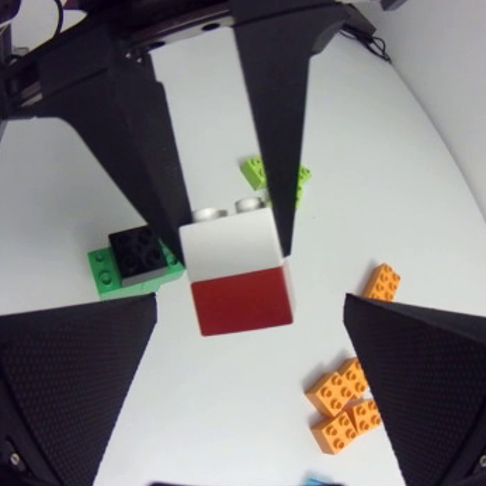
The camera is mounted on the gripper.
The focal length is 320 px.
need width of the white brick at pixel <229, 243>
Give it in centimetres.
1.8 cm

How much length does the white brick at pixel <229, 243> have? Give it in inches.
1.2 in

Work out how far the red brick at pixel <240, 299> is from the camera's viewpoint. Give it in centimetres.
10.1 cm

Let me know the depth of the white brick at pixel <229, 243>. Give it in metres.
0.102 m

